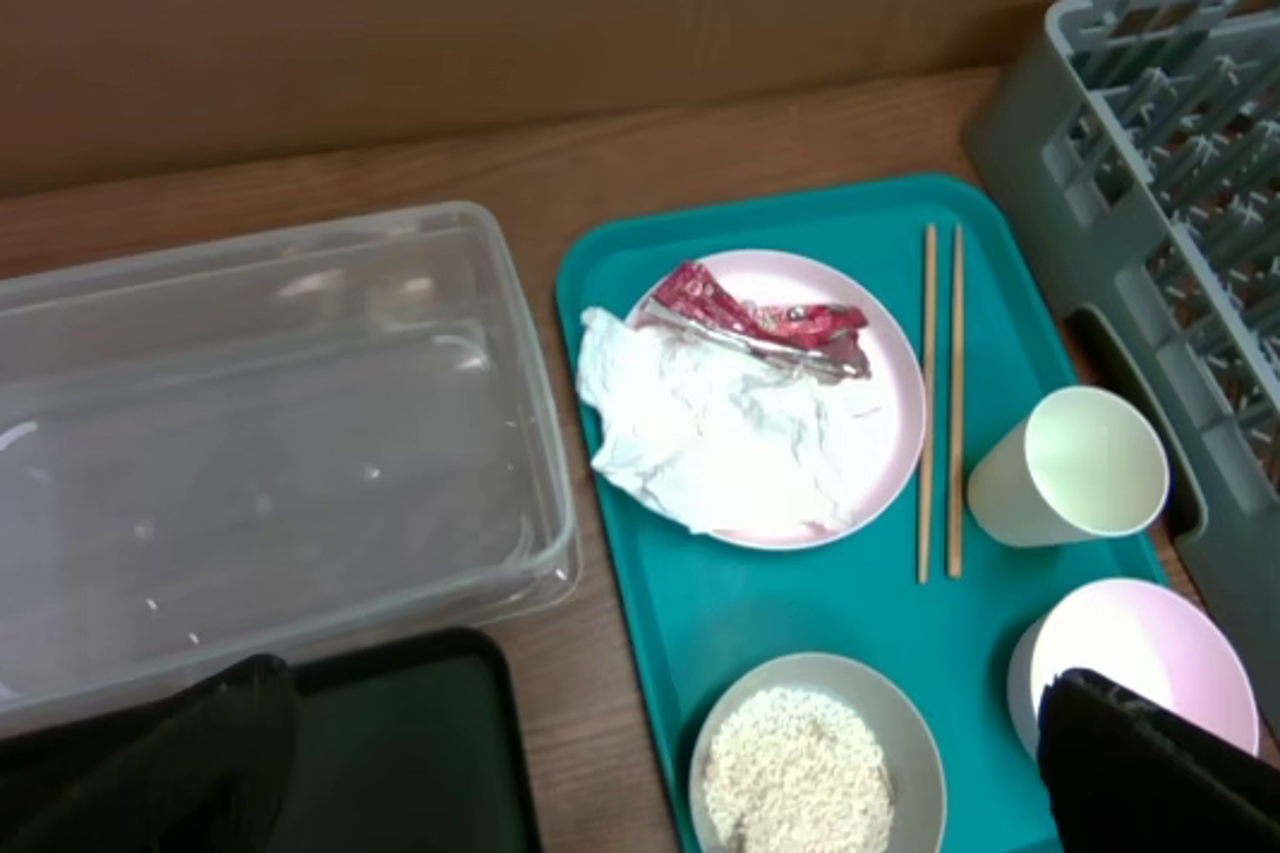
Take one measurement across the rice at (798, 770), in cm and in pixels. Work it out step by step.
Real size ≈ 9.3 cm
Opposite edges: (705, 770), (885, 770)
Size in the image = 885 - 705 = 180 px
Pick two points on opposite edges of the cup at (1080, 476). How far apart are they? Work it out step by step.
Real size ≈ 9.6 cm
Opposite edges: (1011, 546), (1142, 415)
Size in the image = √((1142 - 1011)² + (546 - 415)²) = 185 px
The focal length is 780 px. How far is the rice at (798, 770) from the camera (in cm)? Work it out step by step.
Distance = focal length · real size / size in the image = 780 · 9.3 / 180 = 40.3 cm
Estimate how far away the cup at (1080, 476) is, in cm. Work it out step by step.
Distance = focal length · real size / size in the image = 780 · 9.6 / 185 = 40.5 cm
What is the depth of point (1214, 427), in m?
0.43
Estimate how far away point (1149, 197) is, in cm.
43.3
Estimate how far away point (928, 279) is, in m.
0.51
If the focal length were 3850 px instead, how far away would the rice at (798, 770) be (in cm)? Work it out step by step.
Distance = focal length · real size / size in the image = 3850 · 9.3 / 180 = 198.9 cm
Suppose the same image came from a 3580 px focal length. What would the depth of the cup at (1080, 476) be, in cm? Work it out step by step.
Distance = focal length · real size / size in the image = 3580 · 9.6 / 185 = 185.8 cm
